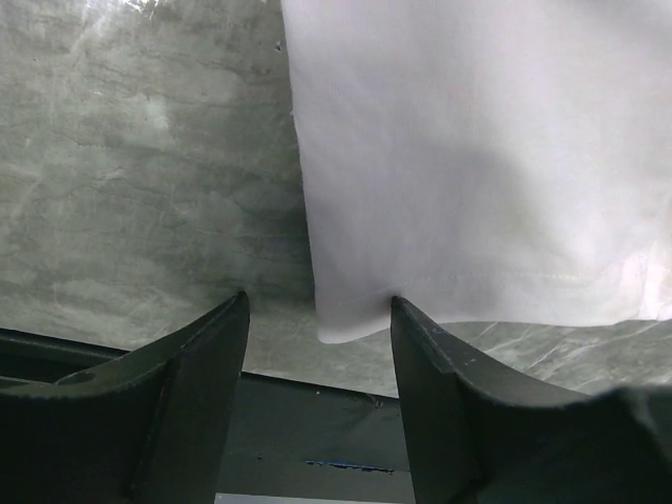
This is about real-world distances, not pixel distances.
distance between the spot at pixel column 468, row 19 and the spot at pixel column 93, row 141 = 9.7 centimeters
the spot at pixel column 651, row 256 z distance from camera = 14.4 centimeters
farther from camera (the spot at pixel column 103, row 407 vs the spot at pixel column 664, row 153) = the spot at pixel column 664, row 153
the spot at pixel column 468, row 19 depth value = 9.2 centimeters
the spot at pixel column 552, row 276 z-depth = 14.3 centimeters
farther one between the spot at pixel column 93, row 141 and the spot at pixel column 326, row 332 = the spot at pixel column 326, row 332
